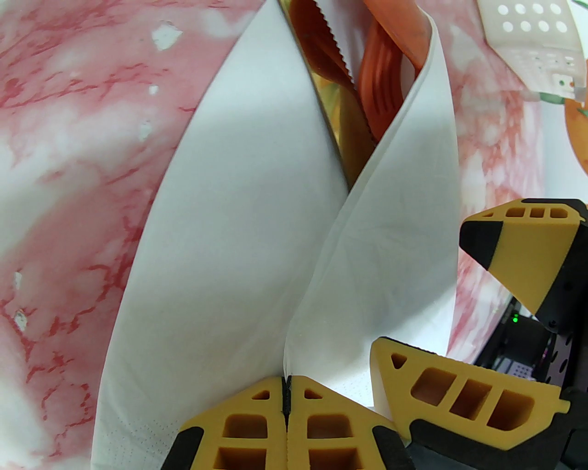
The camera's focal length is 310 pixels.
Question: Tell me if the surface at x=313, y=22 is nearer to the camera than 4 cm. Answer yes or no.
Answer: no

Question: which is nearer, the surface at x=342, y=340 or the surface at x=154, y=149
Use a full sentence.
Answer: Between the surface at x=342, y=340 and the surface at x=154, y=149, the one that comes first in depth is the surface at x=154, y=149.

Question: distance camera the surface at x=253, y=107
Use a full sentence.
Answer: In this image, the depth of the surface at x=253, y=107 is roughly 6.8 cm.

